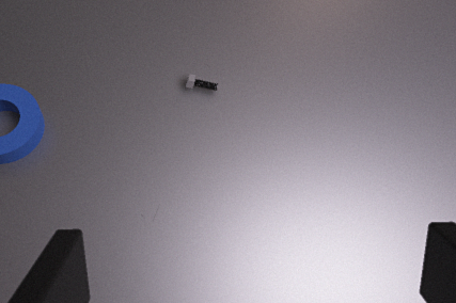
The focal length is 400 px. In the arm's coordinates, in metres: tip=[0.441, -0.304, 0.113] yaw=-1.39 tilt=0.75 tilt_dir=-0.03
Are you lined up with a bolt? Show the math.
Bolt: pixel (202, 83)
Spot straight below the gripper: (173, 296)
Gap right in the picture ≈ 0.023 m
Gap up in the picture ≈ 0.175 m
Picture right, in the arm's axes = (cos(yaw), sin(yaw)) = (cos(-1.39), sin(-1.39)) = (0.180, -0.984)
Picture up, in the arm's axes = (-sin(yaw), cos(yaw)) = (0.984, 0.180)
Move = gap right × picture right + gap up × picture up = 0.023 × (0.180, -0.984) + 0.175 × (0.984, 0.180) = (0.176, 0.009) m
Target = tip + move = (0.441, -0.304) + (0.176, 0.009) = (0.617, -0.295) m
Distance to move = √(0.176² + 0.009²) = 0.176 m
Lined up (within 0.02 m)? 0.176 ≥ 0.02, so no
